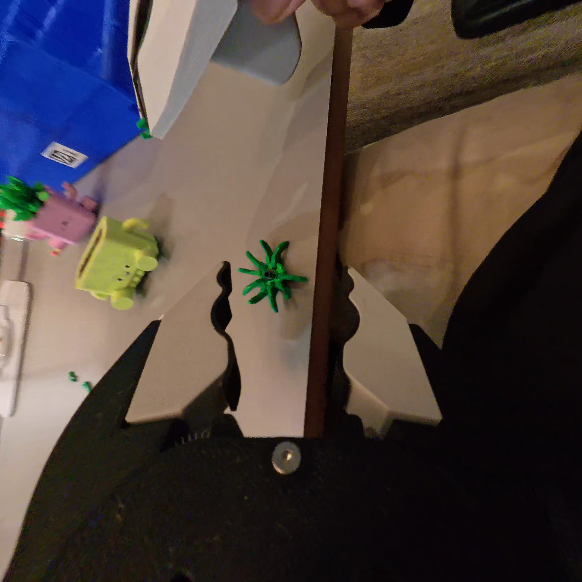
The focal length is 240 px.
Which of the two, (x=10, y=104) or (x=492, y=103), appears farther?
(x=10, y=104)

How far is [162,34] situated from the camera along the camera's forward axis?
3.33 inches

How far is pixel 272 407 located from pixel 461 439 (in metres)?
0.115

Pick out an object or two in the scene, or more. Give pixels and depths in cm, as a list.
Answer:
- grey table (220,188): 19.7 cm

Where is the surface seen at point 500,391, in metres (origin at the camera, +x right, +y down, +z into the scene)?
(0.070, 0.034, 0.082)

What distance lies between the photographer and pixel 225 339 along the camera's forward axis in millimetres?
83

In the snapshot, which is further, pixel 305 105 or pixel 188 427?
pixel 305 105

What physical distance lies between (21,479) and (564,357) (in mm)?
602

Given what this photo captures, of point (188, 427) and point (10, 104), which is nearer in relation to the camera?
point (188, 427)

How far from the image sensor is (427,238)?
158 mm

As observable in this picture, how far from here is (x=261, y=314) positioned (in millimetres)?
164

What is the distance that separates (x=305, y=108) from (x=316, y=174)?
5.0cm

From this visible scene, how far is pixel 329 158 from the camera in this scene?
6.17 inches

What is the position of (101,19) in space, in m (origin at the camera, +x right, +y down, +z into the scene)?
(-0.244, -0.349, 0.314)

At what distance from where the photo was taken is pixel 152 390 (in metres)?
0.067

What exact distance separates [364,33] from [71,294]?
1.229 m

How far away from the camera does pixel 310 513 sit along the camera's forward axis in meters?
0.043

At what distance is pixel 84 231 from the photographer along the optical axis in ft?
0.984
